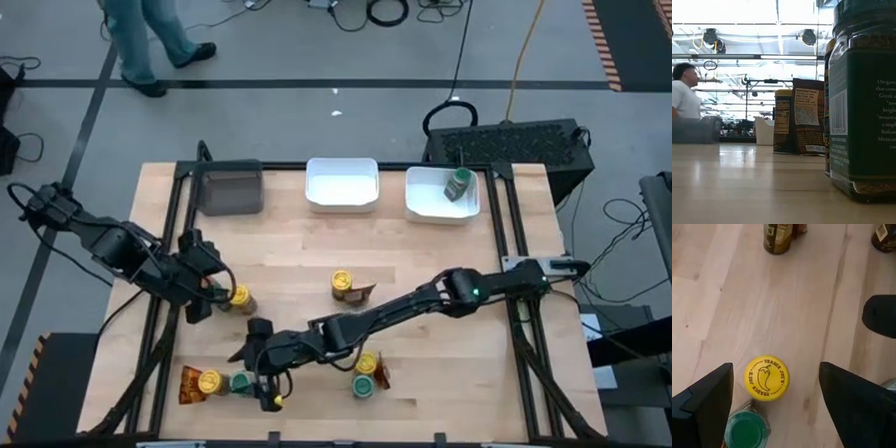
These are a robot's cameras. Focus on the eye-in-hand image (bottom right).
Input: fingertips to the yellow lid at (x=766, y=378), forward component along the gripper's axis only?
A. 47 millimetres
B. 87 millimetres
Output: B. 87 millimetres
